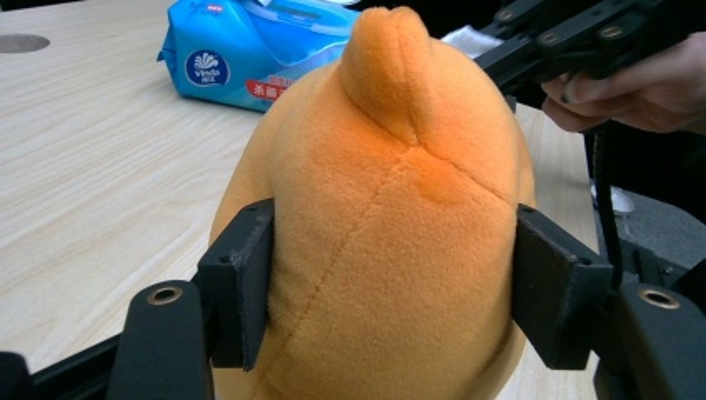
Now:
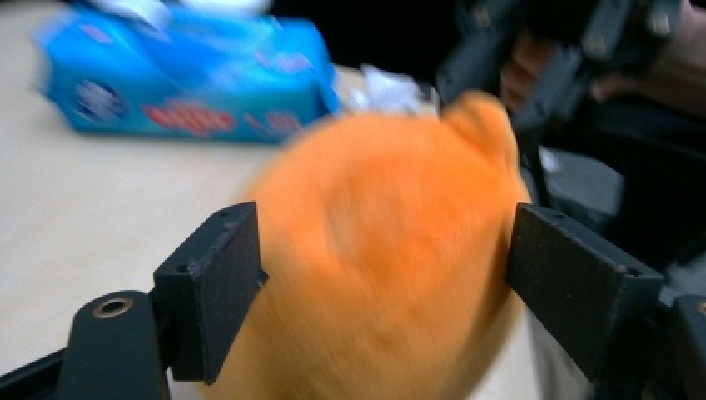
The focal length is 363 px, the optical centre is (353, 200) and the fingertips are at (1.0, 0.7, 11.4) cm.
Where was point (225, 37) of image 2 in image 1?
[323, 21]
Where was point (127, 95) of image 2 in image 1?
[233, 68]
